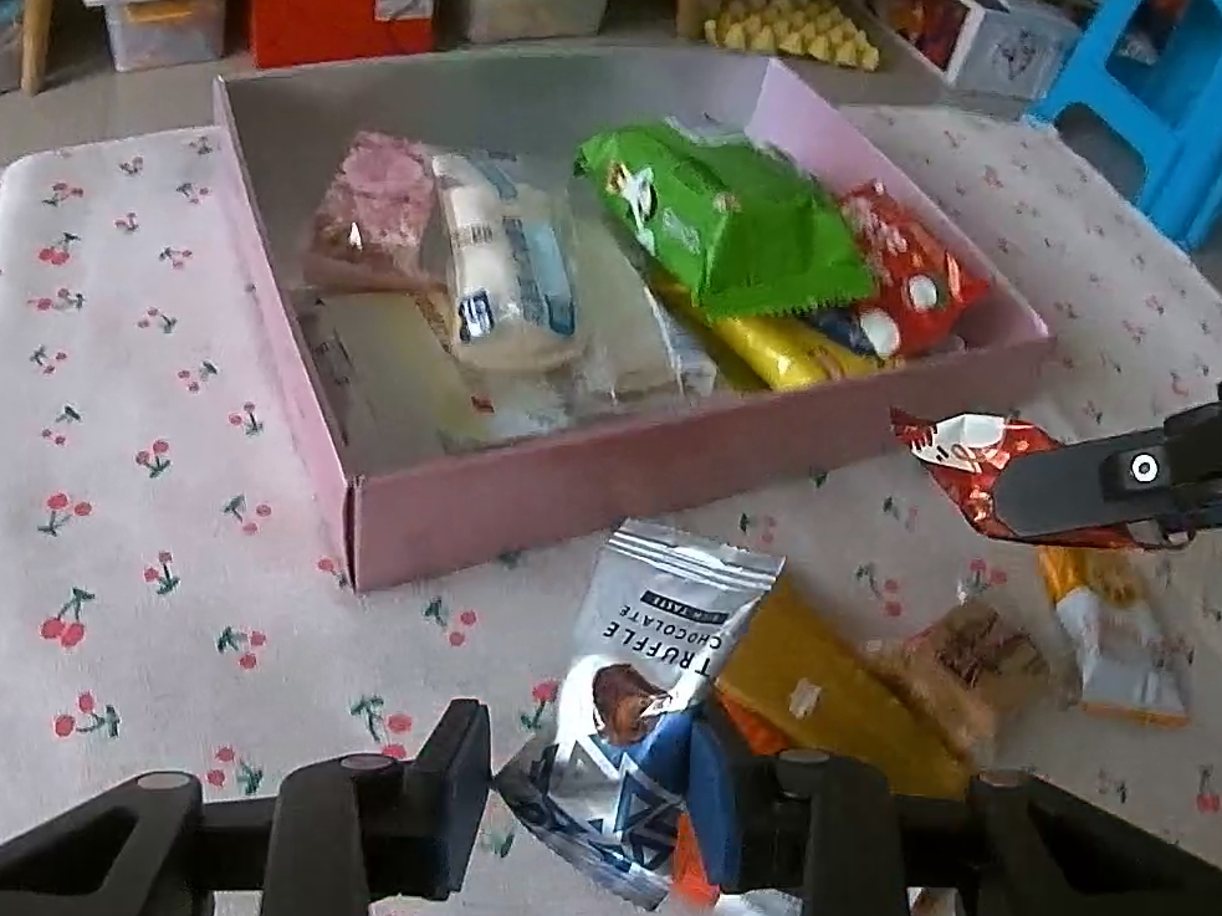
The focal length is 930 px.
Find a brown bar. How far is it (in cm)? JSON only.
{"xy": [964, 655], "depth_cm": 22.6}
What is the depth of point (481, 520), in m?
0.224
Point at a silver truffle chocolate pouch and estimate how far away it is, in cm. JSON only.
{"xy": [653, 655], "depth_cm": 14.4}
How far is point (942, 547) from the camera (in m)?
0.279
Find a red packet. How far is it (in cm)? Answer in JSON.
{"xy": [964, 456], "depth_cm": 20.5}
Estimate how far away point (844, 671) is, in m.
0.231
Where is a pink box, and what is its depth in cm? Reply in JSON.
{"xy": [591, 487], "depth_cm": 23.4}
